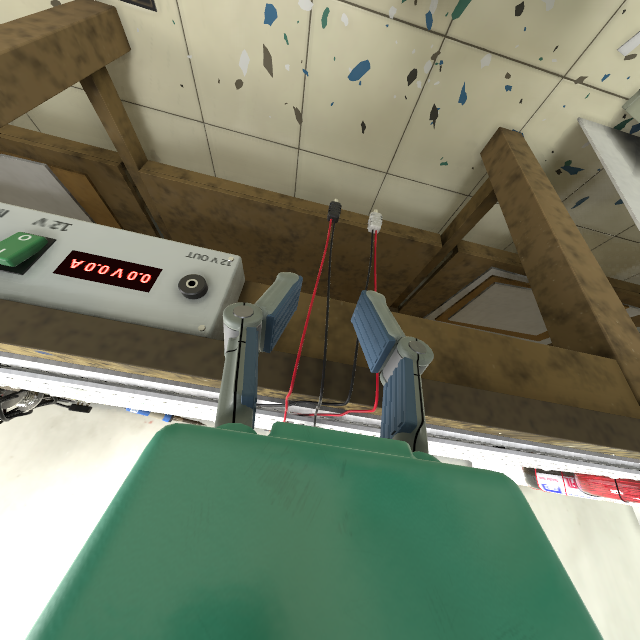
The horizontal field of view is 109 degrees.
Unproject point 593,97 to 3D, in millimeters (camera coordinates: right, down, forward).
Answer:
(672, -547, 563)

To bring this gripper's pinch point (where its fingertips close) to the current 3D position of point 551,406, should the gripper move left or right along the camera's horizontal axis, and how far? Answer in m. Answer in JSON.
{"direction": "right", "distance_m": 0.201}

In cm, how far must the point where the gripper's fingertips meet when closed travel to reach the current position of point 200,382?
12.6

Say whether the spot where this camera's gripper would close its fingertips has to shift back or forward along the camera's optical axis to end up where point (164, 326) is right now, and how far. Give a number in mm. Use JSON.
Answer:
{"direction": "forward", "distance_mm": 56}

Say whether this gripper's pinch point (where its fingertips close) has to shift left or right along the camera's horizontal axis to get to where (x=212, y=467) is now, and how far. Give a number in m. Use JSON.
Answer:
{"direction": "left", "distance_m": 0.021}

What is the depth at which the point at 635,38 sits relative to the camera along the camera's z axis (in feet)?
1.57

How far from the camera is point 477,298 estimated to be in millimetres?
963

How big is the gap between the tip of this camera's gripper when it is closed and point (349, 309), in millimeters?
149

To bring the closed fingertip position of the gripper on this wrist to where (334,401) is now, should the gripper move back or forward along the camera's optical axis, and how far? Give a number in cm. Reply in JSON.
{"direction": "forward", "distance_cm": 5.0}

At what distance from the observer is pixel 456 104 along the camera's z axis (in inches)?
23.86

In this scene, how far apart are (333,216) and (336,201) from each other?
0.092 ft

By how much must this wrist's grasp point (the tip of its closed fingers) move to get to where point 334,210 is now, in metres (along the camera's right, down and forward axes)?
(0.012, -0.115, 0.128)

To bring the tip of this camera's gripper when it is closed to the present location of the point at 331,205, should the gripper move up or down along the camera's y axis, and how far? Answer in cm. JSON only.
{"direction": "up", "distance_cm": 12.2}

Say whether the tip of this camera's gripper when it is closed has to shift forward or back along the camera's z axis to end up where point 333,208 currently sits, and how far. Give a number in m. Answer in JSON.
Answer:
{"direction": "forward", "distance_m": 0.129}

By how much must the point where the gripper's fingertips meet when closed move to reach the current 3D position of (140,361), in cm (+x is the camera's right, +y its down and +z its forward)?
(-13.0, 3.5, 3.4)

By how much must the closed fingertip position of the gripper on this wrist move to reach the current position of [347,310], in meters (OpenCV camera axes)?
(0.028, -0.005, 0.145)

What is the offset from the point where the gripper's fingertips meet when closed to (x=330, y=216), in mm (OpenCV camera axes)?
(7, -108, 126)

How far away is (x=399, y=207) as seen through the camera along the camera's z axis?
877 millimetres
